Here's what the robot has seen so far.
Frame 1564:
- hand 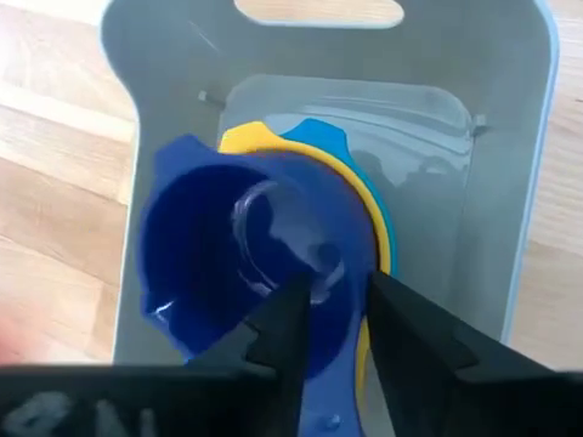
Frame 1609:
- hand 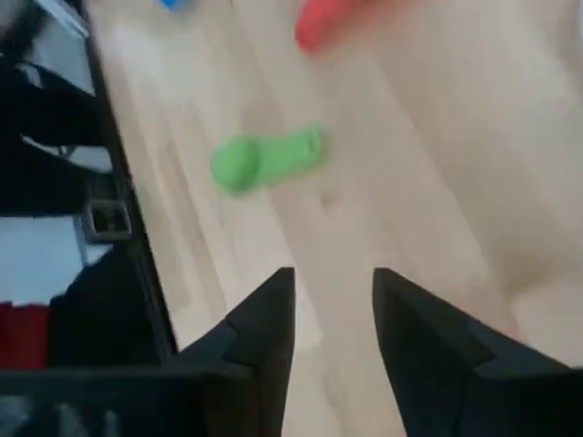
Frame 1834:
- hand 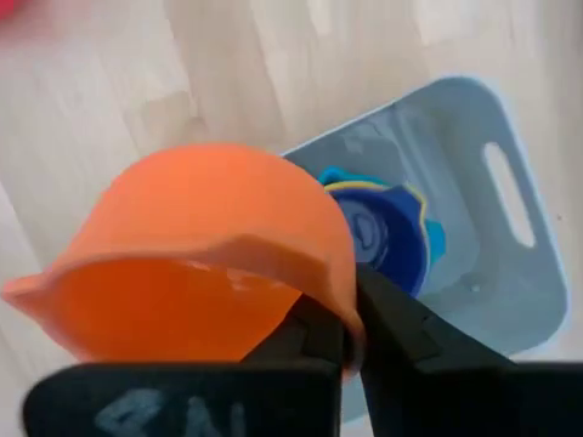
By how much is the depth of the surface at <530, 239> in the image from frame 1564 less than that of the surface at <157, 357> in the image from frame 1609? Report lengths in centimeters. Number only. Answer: 28.5
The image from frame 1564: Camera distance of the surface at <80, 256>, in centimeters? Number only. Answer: 23.9
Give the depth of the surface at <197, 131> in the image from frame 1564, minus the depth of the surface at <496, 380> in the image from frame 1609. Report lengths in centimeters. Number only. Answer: 13.6
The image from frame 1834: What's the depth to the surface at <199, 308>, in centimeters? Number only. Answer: 11.9
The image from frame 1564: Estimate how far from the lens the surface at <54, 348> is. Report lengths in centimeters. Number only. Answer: 24.7
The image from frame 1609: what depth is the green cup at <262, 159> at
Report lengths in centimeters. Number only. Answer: 36.6
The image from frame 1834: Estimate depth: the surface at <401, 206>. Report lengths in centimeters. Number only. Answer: 19.5
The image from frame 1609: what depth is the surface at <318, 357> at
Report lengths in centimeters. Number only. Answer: 32.5
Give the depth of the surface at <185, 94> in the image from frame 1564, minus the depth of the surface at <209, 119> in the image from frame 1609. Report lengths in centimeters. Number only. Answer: -24.5
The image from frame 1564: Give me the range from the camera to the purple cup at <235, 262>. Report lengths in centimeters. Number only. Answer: 13.9
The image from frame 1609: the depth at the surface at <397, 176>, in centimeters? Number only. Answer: 29.0
